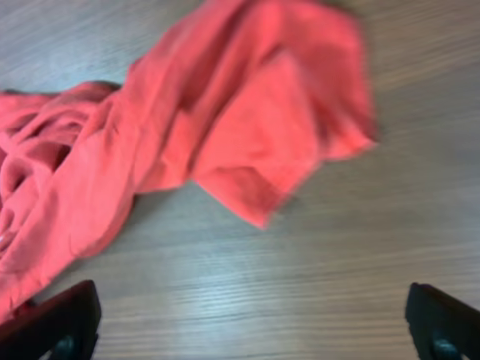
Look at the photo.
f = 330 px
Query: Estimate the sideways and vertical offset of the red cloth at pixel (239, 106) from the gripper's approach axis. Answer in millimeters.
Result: left by 13, up by 29
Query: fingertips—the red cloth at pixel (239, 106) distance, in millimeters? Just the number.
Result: 134
